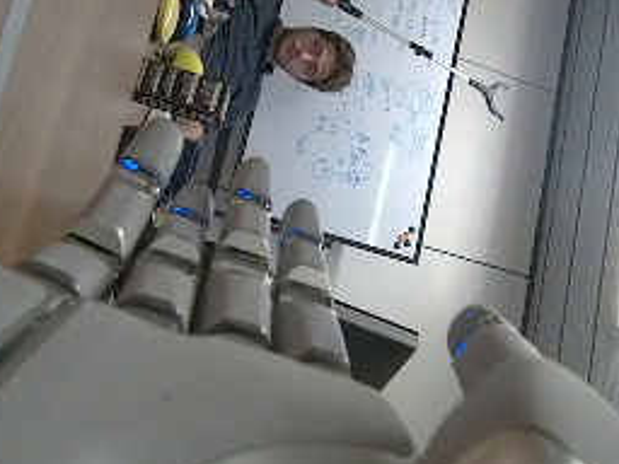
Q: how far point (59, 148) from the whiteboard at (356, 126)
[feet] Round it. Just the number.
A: 6
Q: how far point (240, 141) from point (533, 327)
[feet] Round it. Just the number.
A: 5
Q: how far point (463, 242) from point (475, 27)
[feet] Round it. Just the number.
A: 3
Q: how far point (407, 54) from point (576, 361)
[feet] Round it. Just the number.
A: 4
